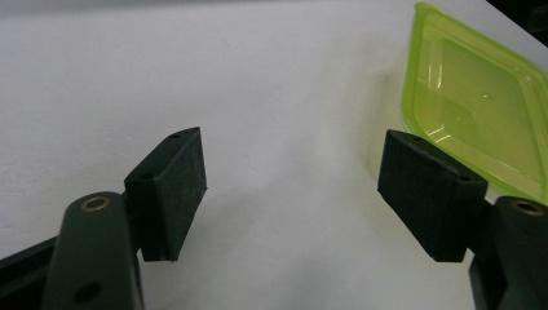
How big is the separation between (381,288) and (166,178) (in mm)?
113

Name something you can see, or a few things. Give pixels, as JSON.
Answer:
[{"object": "container", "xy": [473, 116]}]

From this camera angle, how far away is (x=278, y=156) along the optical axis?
6.04 inches

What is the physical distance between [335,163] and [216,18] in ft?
0.447

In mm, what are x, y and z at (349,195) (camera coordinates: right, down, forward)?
(41, 22, 154)

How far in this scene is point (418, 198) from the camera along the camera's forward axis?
8.8 centimetres

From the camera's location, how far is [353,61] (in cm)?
22.8

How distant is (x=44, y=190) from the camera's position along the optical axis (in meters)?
0.109

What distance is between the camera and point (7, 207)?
4.04 inches

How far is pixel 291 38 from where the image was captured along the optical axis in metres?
0.219

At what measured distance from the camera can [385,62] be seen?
0.242 metres

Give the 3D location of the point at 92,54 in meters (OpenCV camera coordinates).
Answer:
(-0.099, -0.055, 0.152)

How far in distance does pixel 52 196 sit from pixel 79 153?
21 millimetres

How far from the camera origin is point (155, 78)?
0.513ft

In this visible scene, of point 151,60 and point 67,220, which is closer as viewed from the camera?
point 67,220

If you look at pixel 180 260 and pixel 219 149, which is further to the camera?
pixel 219 149

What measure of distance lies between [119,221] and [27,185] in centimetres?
7.6

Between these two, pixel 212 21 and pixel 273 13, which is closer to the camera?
pixel 212 21
